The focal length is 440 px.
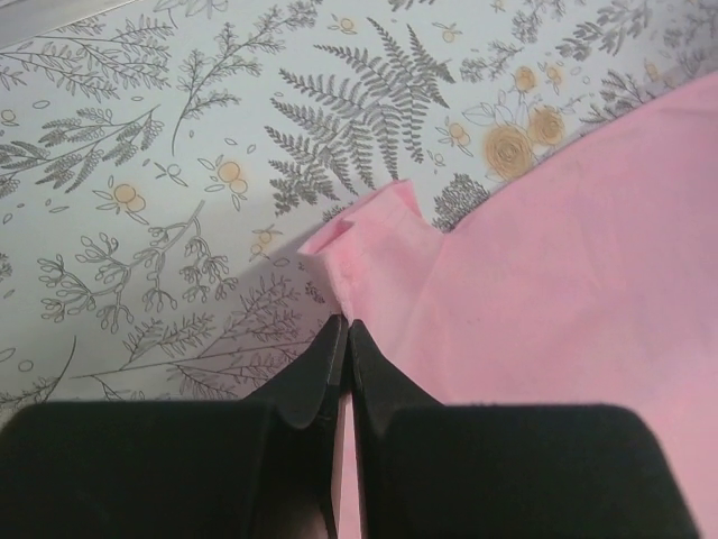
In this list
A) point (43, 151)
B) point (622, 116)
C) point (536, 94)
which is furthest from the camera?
point (622, 116)

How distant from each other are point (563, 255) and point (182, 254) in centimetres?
26.1

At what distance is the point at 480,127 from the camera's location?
1.002ft

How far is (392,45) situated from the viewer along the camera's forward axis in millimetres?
289

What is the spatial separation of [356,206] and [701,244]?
30.6 centimetres

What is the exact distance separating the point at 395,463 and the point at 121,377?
0.241 meters

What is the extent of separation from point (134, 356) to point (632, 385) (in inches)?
13.82

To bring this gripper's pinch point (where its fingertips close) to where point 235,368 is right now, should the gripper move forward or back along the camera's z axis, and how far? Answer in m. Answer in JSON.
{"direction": "forward", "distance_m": 0.102}

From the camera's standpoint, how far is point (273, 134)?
0.264 m

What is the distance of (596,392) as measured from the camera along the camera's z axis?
1.066 feet

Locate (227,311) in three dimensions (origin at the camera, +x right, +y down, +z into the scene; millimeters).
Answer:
(-70, 22, 252)

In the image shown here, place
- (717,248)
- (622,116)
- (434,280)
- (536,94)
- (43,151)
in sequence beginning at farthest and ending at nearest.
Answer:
1. (717,248)
2. (622,116)
3. (536,94)
4. (434,280)
5. (43,151)

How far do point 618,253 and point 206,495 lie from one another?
14.85 inches

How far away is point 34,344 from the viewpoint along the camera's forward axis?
224mm

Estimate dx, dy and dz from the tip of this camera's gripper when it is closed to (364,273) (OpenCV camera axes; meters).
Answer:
(0.009, -0.018, 0.109)

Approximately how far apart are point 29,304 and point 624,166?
16.11 inches

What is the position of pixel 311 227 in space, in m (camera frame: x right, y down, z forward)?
(-0.024, -0.028, 0.267)

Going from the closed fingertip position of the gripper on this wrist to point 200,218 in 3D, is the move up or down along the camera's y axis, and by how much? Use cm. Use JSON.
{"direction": "up", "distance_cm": 4.9}

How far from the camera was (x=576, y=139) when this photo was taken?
329 mm

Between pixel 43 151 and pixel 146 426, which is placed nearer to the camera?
pixel 146 426

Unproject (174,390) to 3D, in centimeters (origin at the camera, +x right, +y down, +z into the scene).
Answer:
(-9.7, 6.4, 24.2)

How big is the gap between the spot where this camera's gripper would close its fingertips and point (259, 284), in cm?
12.1

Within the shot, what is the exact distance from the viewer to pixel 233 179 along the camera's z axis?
0.256 metres

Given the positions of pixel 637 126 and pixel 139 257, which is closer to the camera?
pixel 139 257

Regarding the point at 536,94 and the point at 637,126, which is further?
the point at 637,126

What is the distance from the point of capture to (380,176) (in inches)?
11.12

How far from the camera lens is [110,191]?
9.33 inches
